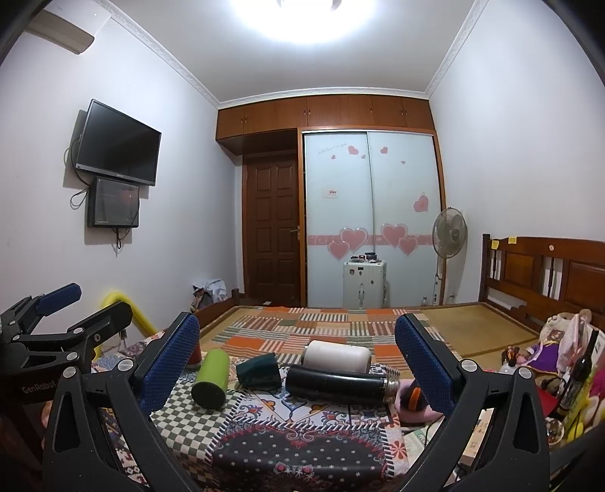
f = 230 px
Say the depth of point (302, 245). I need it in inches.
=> 92.1 in.
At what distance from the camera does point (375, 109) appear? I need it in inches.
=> About 82.7 in from the camera.
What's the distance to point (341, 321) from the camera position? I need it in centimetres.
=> The depth is 128.7 cm.
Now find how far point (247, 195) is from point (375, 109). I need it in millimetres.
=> ~1964 mm
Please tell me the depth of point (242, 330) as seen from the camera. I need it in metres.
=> Maybe 1.191 m.
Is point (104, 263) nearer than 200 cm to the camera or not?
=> yes
